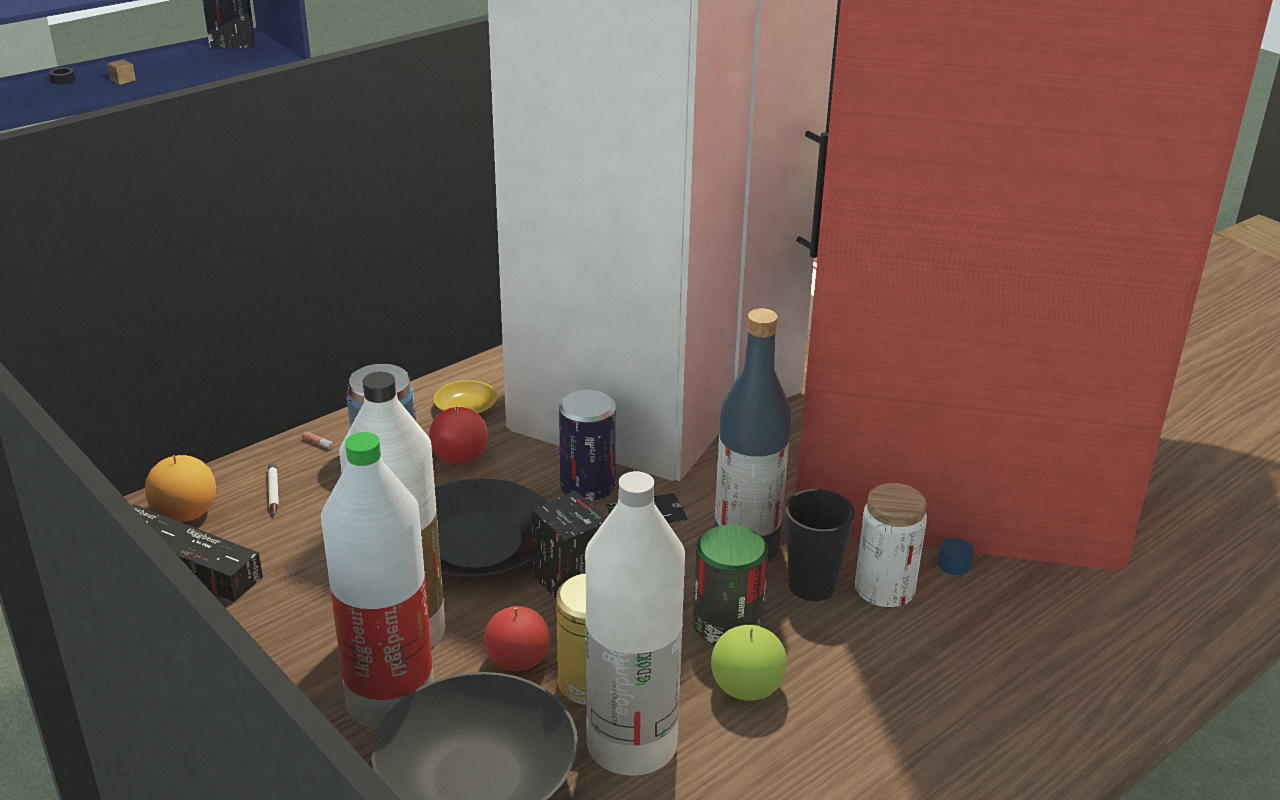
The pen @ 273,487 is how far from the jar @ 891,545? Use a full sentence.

The distance from the jar @ 891,545 to the pen @ 273,487 is 0.73 m.

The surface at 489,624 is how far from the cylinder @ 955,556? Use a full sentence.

The distance from the cylinder @ 955,556 to the surface at 489,624 is 0.52 m.

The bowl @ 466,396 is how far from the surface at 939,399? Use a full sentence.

The distance from the surface at 939,399 to the bowl @ 466,396 is 0.65 m.

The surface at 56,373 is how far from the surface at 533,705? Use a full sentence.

The distance from the surface at 533,705 to the surface at 56,373 is 0.86 m.

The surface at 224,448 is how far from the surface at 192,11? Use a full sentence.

The distance from the surface at 192,11 to the surface at 224,448 is 4.22 m.

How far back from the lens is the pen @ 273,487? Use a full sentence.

Seen from the camera, the pen @ 273,487 lies at a depth of 1.71 m.

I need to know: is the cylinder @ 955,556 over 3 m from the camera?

nope

